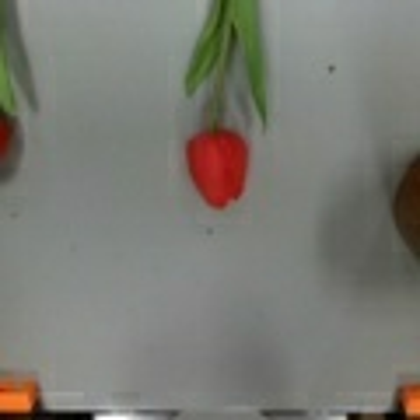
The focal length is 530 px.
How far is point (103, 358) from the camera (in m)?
0.378
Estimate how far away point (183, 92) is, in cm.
30.6
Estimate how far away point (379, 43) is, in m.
0.295
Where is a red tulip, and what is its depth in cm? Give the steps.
Pixel: (218, 159)
Edge pixels: (217, 131), (217, 208)
Apparent size = 208 - 131 = 77 px
True size ≈ 4.3 cm
Distance = focal length * true size / apparent size = 530 * 4.3 / 77 = 29.6 cm
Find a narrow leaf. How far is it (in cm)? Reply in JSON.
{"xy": [246, 22], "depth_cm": 27.0}
